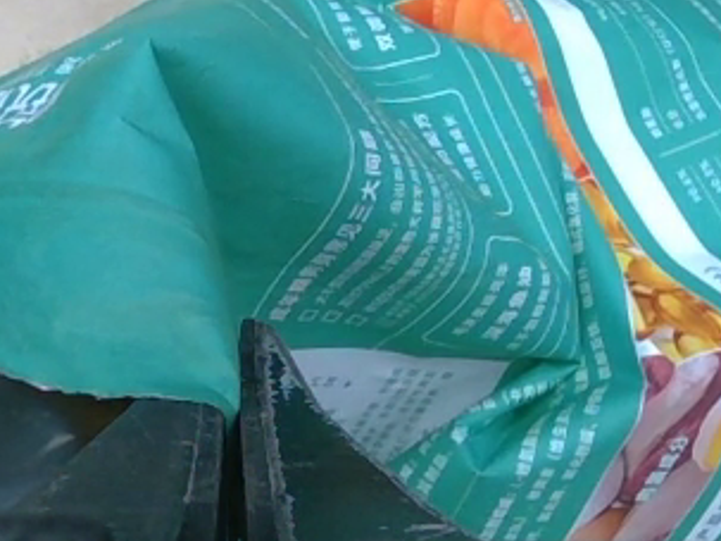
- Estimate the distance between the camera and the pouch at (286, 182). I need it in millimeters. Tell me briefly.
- Approximately 155 millimeters.
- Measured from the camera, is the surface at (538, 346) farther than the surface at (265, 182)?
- yes
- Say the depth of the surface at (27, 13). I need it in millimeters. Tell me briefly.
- The surface at (27, 13) sits about 408 millimeters away.
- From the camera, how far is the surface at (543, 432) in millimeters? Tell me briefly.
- Close to 205 millimeters.
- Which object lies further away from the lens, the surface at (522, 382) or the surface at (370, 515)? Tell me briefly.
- It would be the surface at (522, 382).
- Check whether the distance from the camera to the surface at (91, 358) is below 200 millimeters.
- yes
